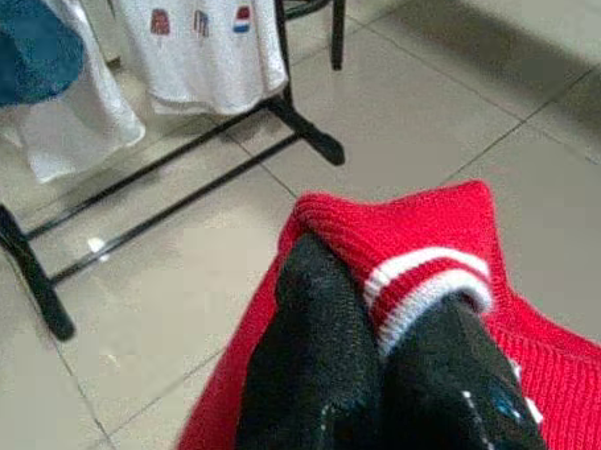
Camera-to-point (231,23) range? Round it.
Answer:
~0.89 metres
Camera-to-point (54,347) range? Round it.
Answer:
~0.96 metres
Camera-to-point (349,407) range? Round it.
Answer:
~0.06 metres
Camera-to-point (62,273) range? Round it.
Answer:
~1.04 metres
